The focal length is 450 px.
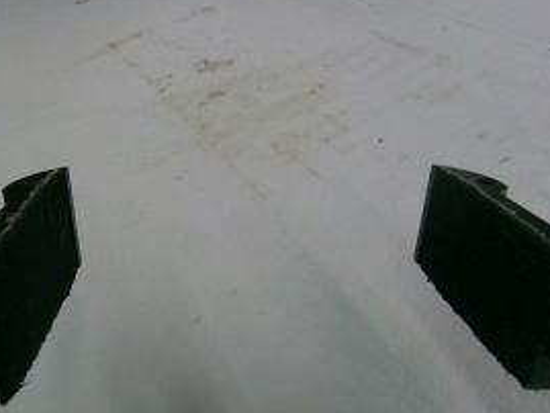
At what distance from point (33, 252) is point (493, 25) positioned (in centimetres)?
25.1

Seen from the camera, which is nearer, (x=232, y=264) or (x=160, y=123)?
(x=232, y=264)

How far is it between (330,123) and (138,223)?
3.63 inches

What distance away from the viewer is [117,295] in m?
0.138

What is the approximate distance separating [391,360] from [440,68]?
0.501 feet

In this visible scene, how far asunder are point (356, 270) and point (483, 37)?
6.41 inches

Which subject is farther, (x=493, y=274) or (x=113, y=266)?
(x=113, y=266)

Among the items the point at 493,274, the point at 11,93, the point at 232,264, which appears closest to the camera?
the point at 493,274

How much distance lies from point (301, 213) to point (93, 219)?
7.8 cm

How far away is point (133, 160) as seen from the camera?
0.186 meters

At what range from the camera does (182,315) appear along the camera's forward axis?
131mm

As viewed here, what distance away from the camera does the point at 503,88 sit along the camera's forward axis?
20.6 centimetres

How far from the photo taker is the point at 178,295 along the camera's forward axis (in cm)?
13.7

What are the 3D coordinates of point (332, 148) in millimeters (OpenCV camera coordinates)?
(22, -23, 184)

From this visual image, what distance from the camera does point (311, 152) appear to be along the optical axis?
0.602 feet

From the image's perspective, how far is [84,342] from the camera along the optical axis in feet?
0.413

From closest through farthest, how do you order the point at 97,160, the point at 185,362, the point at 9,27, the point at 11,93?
1. the point at 185,362
2. the point at 97,160
3. the point at 11,93
4. the point at 9,27

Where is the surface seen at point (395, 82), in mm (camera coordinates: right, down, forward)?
(54, -57, 216)

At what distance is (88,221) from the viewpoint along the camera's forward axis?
0.162 meters

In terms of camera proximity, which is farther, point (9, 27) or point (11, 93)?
point (9, 27)

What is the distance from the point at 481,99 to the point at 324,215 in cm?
9.5

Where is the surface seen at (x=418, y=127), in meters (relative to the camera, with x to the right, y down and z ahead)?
(0.057, -0.032, 0.191)

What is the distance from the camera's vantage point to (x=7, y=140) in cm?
20.4
